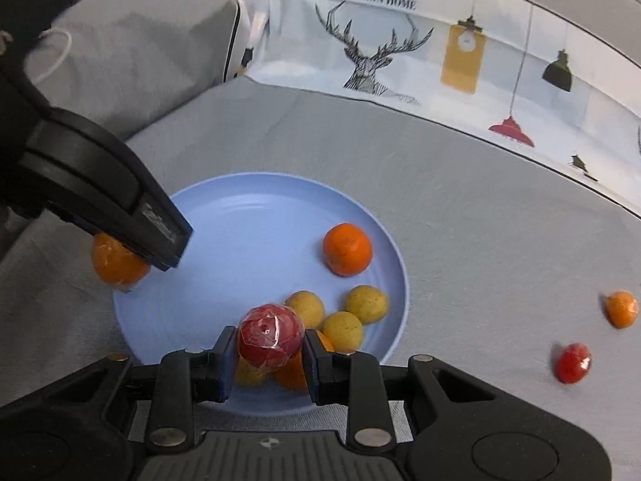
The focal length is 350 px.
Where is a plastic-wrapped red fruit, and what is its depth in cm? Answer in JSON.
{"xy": [270, 336], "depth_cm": 12.9}
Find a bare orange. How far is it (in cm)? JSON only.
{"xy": [347, 249], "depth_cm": 23.4}
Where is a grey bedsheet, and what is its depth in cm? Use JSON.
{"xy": [485, 231], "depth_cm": 29.1}
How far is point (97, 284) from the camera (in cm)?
23.7
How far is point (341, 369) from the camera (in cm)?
10.0
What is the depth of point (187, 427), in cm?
6.1
